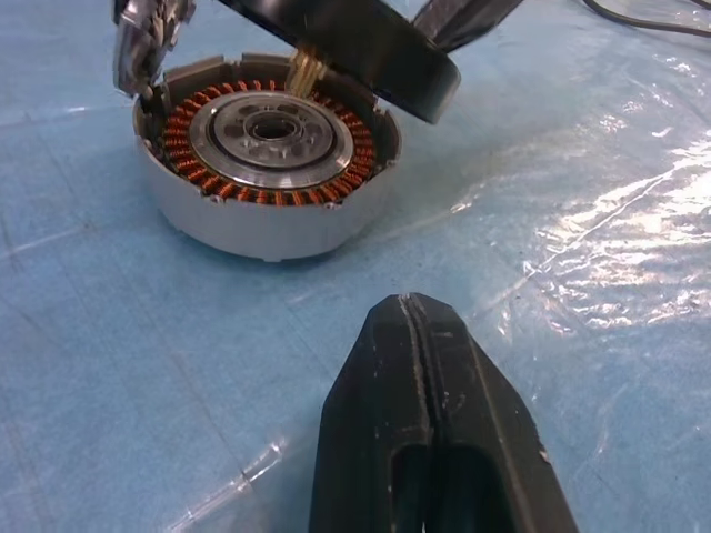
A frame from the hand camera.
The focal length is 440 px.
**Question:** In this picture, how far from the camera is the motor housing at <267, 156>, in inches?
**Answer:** 5.5 in

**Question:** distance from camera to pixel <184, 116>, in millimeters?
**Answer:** 148 mm

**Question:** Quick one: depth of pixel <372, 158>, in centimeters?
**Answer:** 15.6 cm

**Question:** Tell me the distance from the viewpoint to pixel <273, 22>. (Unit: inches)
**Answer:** 3.8 in

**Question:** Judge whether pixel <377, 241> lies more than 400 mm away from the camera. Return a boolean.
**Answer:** false

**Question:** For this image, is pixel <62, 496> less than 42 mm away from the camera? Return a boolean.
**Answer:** false

